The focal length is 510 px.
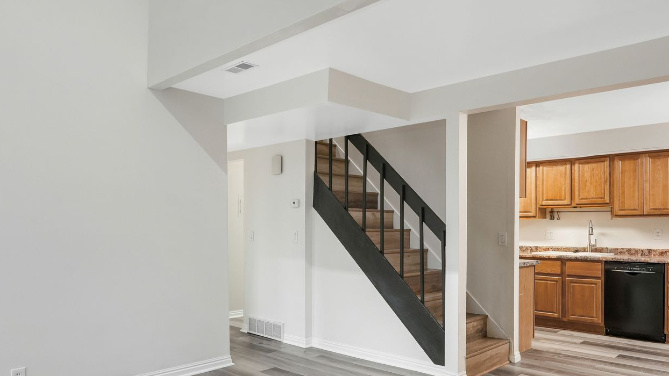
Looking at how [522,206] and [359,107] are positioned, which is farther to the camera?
[522,206]

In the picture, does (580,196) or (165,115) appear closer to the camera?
(165,115)

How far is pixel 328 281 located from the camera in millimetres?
5091

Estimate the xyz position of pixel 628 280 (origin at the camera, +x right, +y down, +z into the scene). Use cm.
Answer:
(338, 106, 554)

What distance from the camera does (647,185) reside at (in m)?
5.82

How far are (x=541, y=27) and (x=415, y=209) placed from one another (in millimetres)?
2358

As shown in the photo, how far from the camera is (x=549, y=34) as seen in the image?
9.82 ft

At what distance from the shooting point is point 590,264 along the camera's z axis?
582cm

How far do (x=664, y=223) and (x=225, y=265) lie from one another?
17.3 ft

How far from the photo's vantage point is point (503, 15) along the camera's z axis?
279 cm

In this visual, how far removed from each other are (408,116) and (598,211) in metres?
3.72

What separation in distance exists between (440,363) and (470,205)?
1.73 metres

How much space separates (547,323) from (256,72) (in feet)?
15.8

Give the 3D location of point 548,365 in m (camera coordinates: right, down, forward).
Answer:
(1.98, 1.65, 4.46)

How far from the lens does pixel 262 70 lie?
3.75 m

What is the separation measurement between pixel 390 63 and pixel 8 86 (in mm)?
2524

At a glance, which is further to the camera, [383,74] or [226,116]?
[226,116]

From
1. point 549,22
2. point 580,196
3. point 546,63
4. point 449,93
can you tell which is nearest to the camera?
point 549,22

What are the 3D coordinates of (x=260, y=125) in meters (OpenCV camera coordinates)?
(-0.65, -0.54, 4.64)

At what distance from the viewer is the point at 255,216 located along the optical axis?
5820 mm

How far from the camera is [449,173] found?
13.3 feet

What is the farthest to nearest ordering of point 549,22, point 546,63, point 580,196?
1. point 580,196
2. point 546,63
3. point 549,22

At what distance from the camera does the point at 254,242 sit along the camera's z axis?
5.82m
